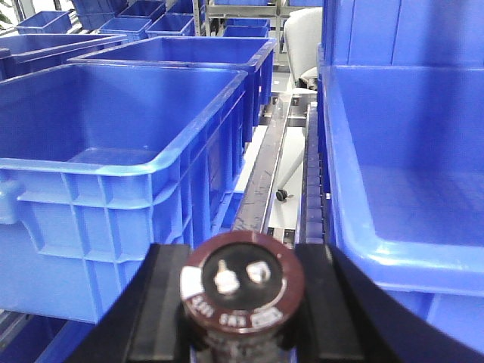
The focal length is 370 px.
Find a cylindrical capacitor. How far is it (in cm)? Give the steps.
Pixel: (243, 280)
Edges: (181, 296), (302, 296)
Size in pixels = 302 - 181 = 121 px
True size ≈ 2.7 cm
Distance = focal length * true size / size in pixels = 370 * 2.7 / 121 = 8.3 cm
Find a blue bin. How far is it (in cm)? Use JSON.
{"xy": [116, 153], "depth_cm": 67.5}
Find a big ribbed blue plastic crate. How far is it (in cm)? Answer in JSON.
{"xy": [228, 49], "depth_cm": 101.9}
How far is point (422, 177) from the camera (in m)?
0.565
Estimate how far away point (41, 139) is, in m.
0.571
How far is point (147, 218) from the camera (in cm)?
27.0
